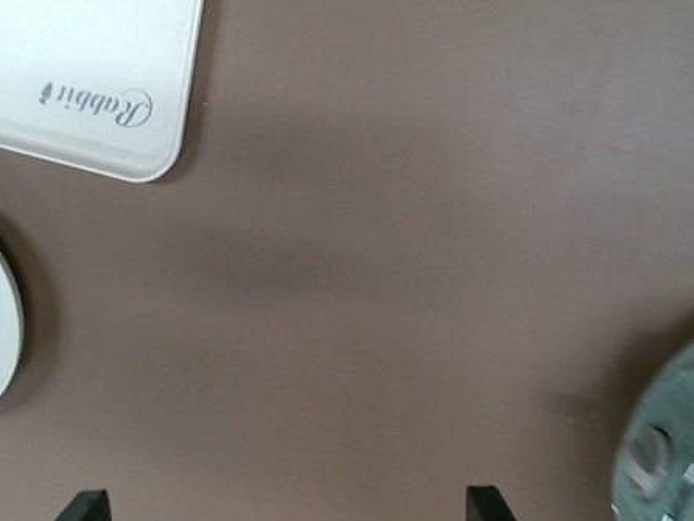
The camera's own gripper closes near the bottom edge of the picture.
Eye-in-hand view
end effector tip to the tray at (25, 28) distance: 0.404 meters
